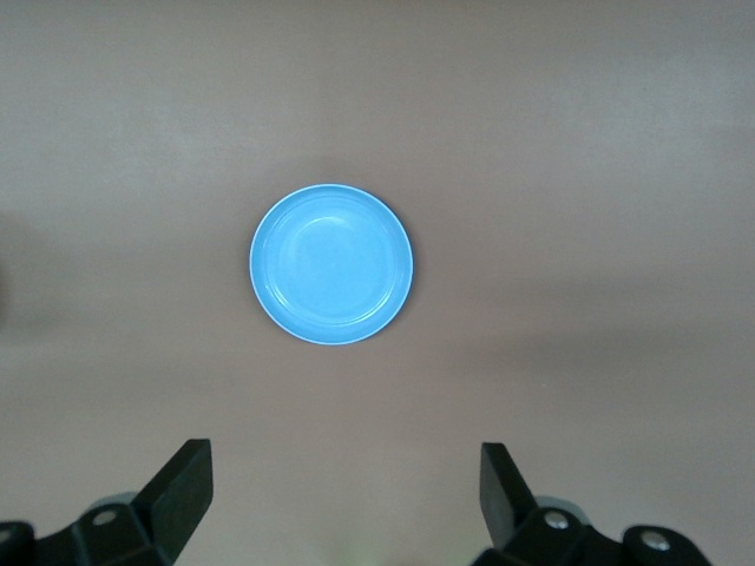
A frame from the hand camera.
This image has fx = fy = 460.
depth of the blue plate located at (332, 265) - 58 cm
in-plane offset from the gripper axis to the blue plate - 5 cm left and 4 cm up
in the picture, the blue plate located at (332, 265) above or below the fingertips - above
